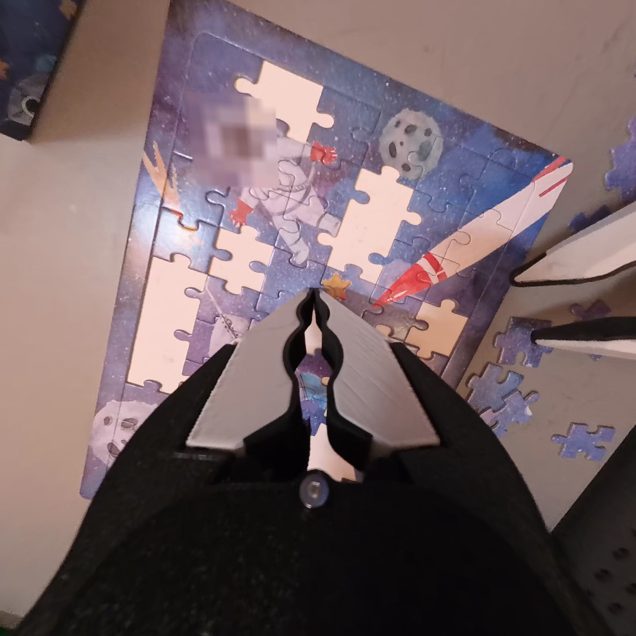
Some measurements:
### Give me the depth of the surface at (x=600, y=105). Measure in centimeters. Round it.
14 centimeters or so.

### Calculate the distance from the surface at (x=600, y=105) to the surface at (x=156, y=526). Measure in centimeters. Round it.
The distance is about 24 centimeters.

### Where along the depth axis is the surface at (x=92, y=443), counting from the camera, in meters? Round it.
I'd estimate 0.18 meters.

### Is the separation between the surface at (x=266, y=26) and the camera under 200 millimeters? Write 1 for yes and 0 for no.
1

